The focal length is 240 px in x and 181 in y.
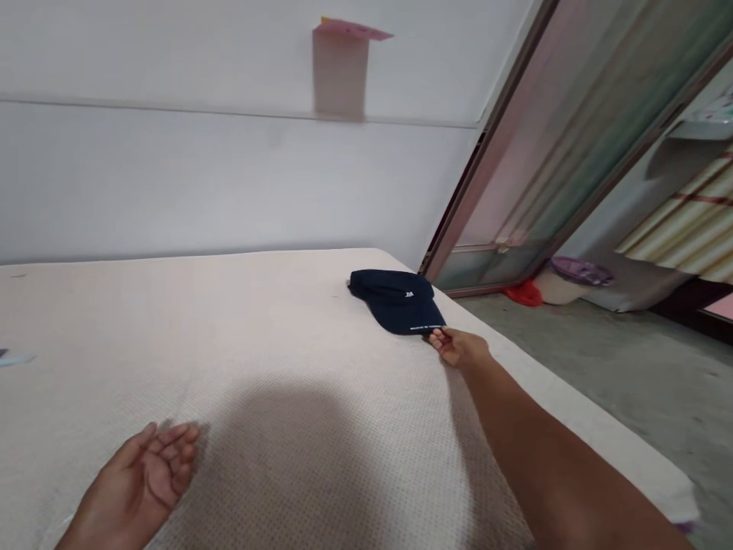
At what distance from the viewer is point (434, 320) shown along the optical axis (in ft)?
1.920

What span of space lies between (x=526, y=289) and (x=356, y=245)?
3.741ft

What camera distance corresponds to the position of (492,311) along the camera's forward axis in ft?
4.796

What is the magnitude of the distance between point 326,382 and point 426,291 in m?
0.352

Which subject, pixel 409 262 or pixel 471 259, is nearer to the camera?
pixel 409 262

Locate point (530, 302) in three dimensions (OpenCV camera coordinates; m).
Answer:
(0.860, 0.200, 1.589)

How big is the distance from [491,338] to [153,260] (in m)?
0.853

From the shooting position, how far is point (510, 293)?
5.242 feet

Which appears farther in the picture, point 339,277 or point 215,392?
point 339,277

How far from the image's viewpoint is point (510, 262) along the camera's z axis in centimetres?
147.6

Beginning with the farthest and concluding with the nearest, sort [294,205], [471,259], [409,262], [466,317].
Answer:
[471,259]
[409,262]
[294,205]
[466,317]

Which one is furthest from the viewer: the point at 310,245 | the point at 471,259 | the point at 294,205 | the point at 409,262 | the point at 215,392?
the point at 471,259

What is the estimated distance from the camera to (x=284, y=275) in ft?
1.983

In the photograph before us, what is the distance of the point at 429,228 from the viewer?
106.8 cm

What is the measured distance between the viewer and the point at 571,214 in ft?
4.573

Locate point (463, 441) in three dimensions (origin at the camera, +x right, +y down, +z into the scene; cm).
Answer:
(12.3, 29.6, 36.2)

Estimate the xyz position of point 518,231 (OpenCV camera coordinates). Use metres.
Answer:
(0.655, -0.264, 1.296)

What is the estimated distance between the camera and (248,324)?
459 millimetres

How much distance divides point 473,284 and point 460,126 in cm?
104.3

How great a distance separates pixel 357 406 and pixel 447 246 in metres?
0.918

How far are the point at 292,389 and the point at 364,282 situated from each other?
332 mm

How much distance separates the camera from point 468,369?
1.330 ft

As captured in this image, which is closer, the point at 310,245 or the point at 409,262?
the point at 310,245
